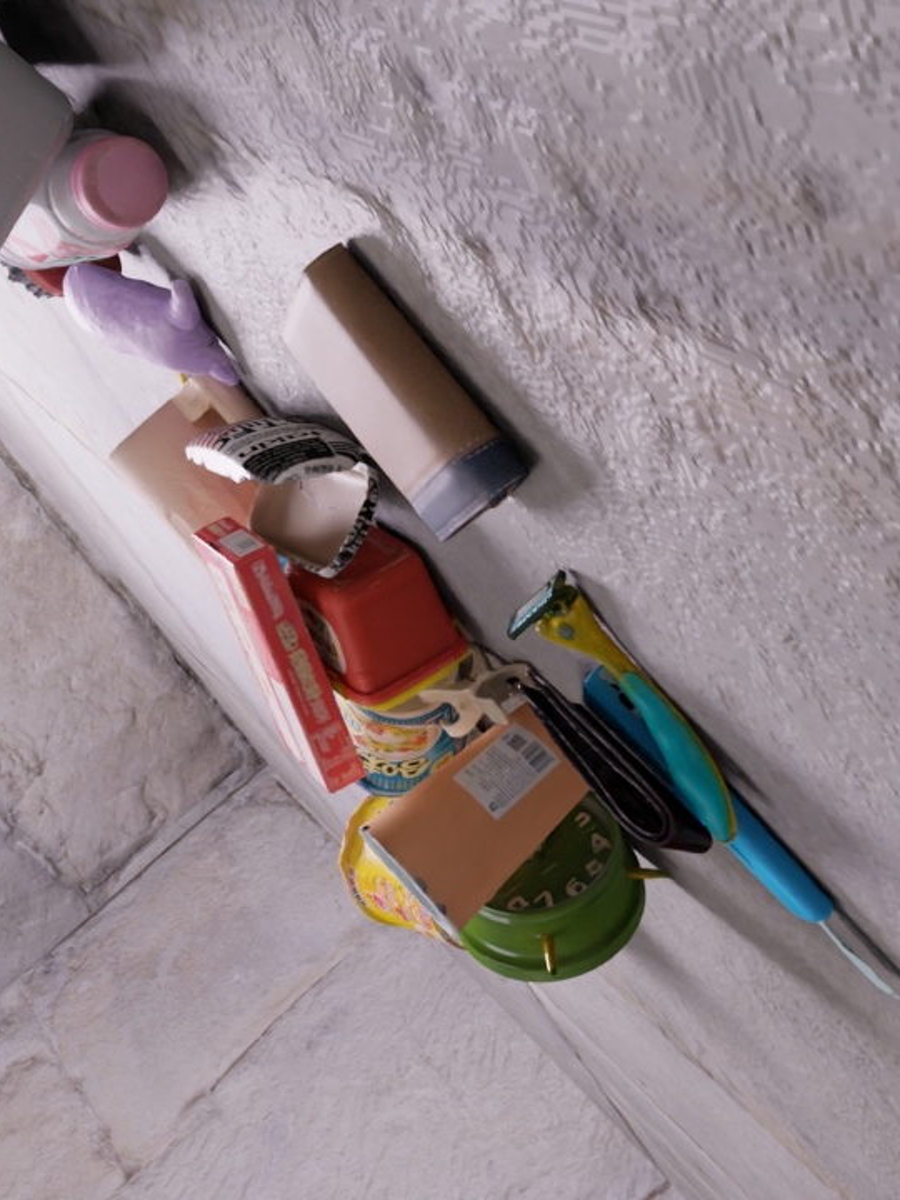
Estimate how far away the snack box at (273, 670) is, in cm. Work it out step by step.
Edges: (221, 520), (342, 791)
Real size ~ 16.7 cm
Size in the image = sqrt((342 - 221)**2 + (791 - 520)**2) = 297 px
Focal length ~ 1530 px
Depth = focal length * real size / size in the image = 1530 * 16.7 / 297 = 86.0 cm
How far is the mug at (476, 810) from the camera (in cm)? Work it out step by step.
Edges: (406, 889), (561, 751)
Real size ~ 11.4 cm
Size in the image = sqrt((561 - 406)**2 + (889 - 751)**2) = 208 px
Depth = focal length * real size / size in the image = 1530 * 11.4 / 208 = 83.9 cm
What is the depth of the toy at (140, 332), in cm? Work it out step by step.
Edges: (67, 269), (238, 383)
Real size ~ 11.6 cm
Size in the image = sqrt((238 - 67)**2 + (383 - 269)**2) = 206 px
Depth = focal length * real size / size in the image = 1530 * 11.6 / 206 = 86.2 cm
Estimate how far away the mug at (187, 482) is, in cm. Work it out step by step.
Edges: (153, 411), (249, 520)
Real size ~ 8.9 cm
Size in the image = sqrt((249 - 153)**2 + (520 - 411)**2) = 145 px
Depth = focal length * real size / size in the image = 1530 * 8.9 / 145 = 93.9 cm
